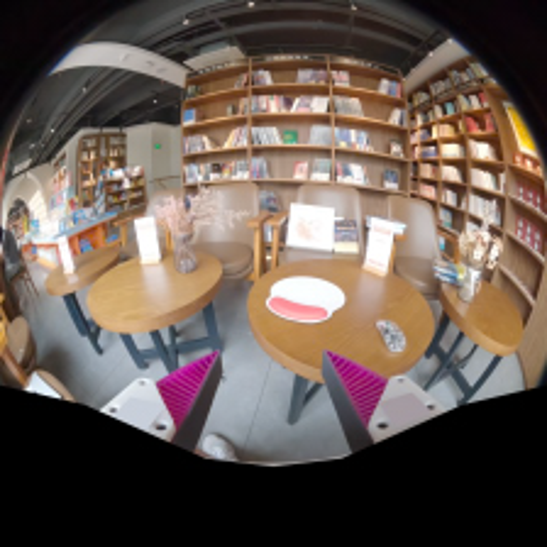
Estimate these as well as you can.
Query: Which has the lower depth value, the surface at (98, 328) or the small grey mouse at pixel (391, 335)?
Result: small grey mouse at pixel (391, 335)
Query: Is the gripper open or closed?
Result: It is open.
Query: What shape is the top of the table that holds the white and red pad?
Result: The tabletop is round.
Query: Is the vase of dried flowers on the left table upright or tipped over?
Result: Upright
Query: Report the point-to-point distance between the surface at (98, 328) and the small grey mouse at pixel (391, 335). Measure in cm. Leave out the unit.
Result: 154
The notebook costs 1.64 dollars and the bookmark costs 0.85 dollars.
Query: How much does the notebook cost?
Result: The notebook costs 1.64 dollars.
